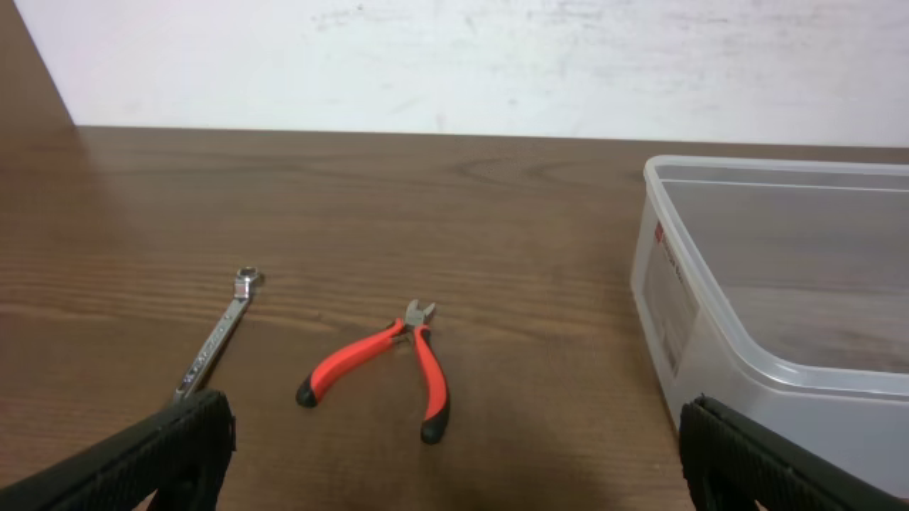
Does the container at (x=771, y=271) sit on the left-hand side of the gripper in this picture? Answer in JSON.
Answer:
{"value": false}
Where is the silver wrench left-right relative to the gripper fingers, and how far, in centimeters? Answer in JSON. Positive means right.
Answer:
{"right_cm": -15.6}
Tool tip moves 31cm along its heading. Still short of the container afterwards? Answer in JSON.
Answer:
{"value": false}
Along the line the hand is pointing, how far ahead of the fingertips does the silver wrench lie, in centimeters? Answer in JSON.
Answer:
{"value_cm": 23.1}
